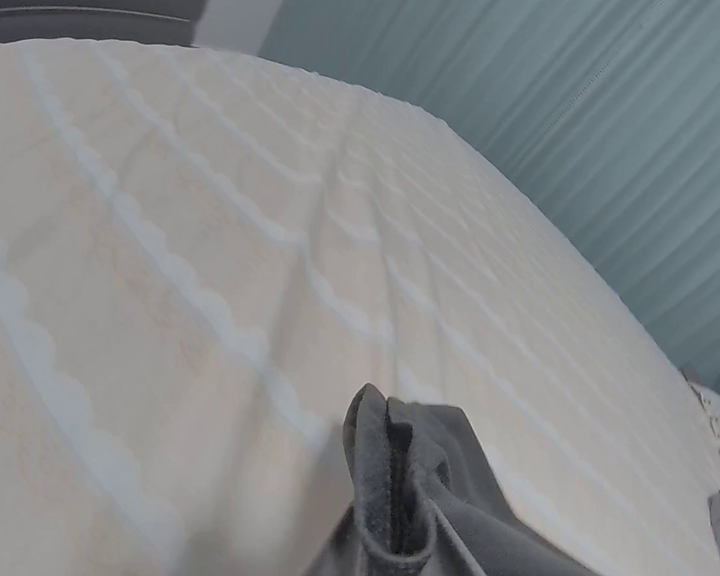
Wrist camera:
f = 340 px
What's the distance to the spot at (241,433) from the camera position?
roughly 4.9 in
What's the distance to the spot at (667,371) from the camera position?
roughly 32.0 in
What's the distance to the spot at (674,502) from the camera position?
roughly 11.3 in
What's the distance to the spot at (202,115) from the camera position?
roughly 10.8 in
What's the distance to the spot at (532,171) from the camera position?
roughly 54.2 in
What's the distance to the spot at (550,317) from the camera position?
roughly 16.3 in
